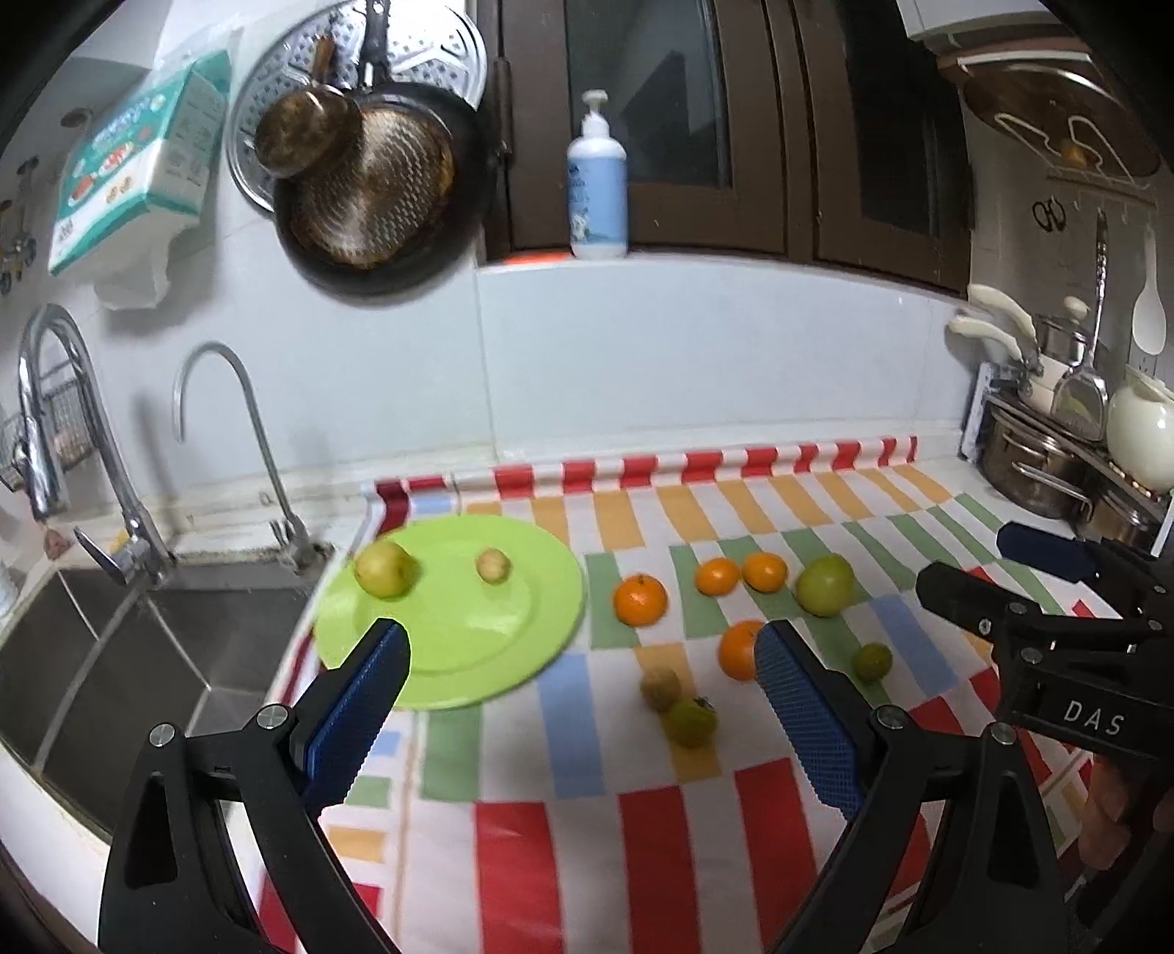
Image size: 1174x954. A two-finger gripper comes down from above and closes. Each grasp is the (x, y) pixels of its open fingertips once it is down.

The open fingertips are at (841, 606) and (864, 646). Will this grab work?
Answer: No

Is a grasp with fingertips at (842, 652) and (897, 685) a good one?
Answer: Yes

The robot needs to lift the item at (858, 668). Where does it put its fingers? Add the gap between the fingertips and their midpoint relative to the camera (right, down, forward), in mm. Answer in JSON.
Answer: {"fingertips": [[858, 647], [881, 692]], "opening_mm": 45, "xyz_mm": [205, 121, 257]}

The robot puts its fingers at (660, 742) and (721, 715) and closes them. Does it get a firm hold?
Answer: Yes

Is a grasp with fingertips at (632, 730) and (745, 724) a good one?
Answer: Yes

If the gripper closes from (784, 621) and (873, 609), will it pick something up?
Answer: No

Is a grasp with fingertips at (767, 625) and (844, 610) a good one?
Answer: No

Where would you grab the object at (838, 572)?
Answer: [[776, 600], [864, 593]]

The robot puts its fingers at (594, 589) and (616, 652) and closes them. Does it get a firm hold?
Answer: No

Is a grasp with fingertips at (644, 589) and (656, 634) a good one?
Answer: Yes

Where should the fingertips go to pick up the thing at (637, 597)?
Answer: [[591, 611], [685, 601]]

